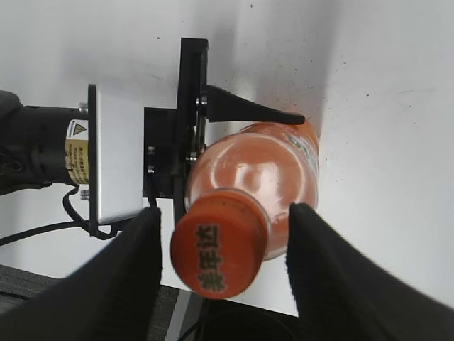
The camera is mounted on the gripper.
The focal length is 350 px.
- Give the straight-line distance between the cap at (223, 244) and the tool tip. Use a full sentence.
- Right now, the cap at (223, 244) is 19 mm from the gripper tips.
